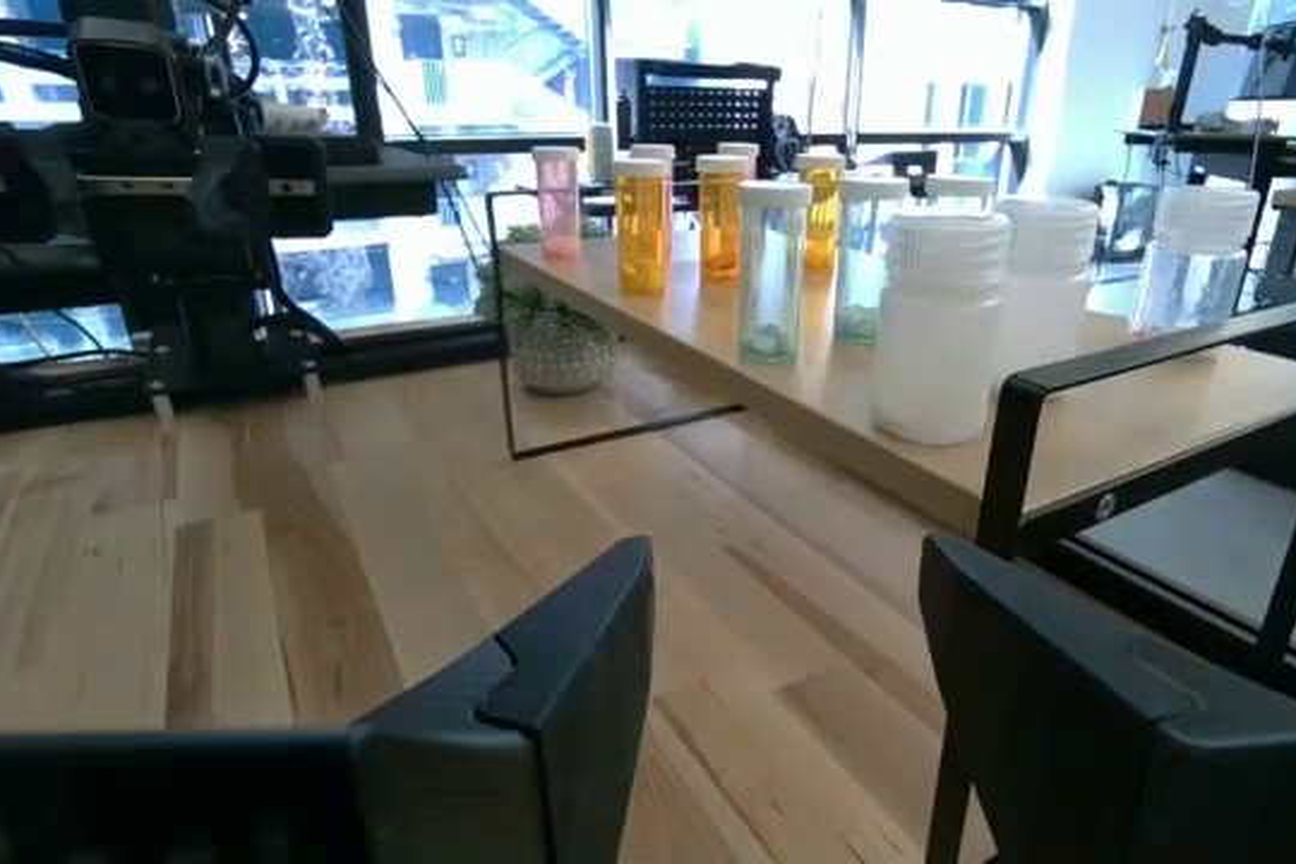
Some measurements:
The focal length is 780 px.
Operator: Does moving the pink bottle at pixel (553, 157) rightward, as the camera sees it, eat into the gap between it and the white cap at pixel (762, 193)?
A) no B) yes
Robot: B
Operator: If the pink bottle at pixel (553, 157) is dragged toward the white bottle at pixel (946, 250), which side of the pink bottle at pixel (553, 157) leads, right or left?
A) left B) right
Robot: B
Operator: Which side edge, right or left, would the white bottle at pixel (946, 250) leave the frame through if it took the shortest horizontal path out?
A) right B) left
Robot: A
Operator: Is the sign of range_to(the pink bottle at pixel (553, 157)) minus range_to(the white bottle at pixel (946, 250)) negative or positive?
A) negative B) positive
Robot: B
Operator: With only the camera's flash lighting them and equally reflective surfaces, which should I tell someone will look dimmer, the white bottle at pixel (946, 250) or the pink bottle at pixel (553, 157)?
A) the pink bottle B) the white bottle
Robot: A
